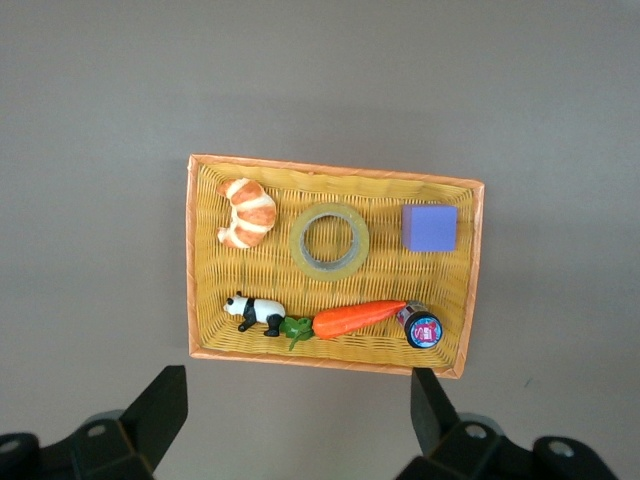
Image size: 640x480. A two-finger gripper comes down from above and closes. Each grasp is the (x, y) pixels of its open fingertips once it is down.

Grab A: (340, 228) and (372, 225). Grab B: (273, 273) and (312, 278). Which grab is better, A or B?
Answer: A

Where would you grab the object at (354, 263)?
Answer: [[344, 237], [372, 232]]

